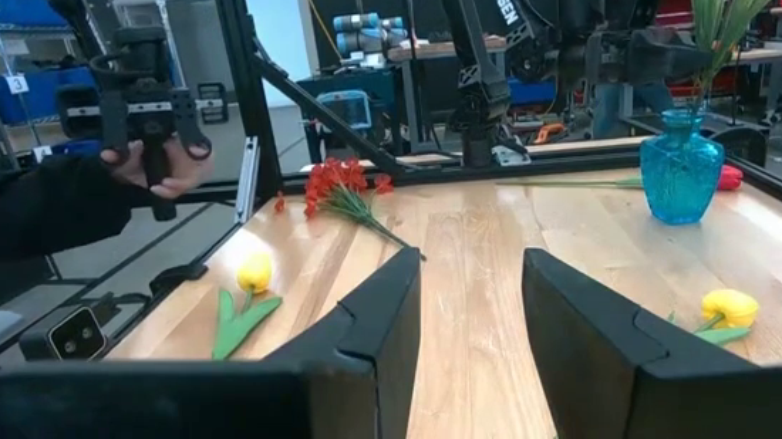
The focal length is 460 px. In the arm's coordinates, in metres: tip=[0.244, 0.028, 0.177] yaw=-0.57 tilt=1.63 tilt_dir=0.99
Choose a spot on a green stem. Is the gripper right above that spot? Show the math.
Green stem: pixel (717, 318)
Going straight down, the gripper lands: below the image
Offset right in the image ≈ 0.194 m
Offset up in the image ≈ 0.210 m
Image right, in the arm's axes = (cos(yaw), sin(yaw)) = (cos(-0.57), sin(-0.57)) = (0.842, -0.540)
Image up, in the arm's axes = (-sin(yaw), cos(yaw)) = (0.540, 0.842)
Move = offset right · image right + offset up · image up = 0.194 · (0.842, -0.540) + 0.210 · (0.540, 0.842) = (0.277, 0.072) m
Goal = tip + move = (0.244, 0.028) + (0.277, 0.072) = (0.521, 0.100) m
Length of the move = √(0.277² + 0.072²) = 0.286 m
Lined up (within 0.02 m)? 0.286 ≥ 0.02, so no
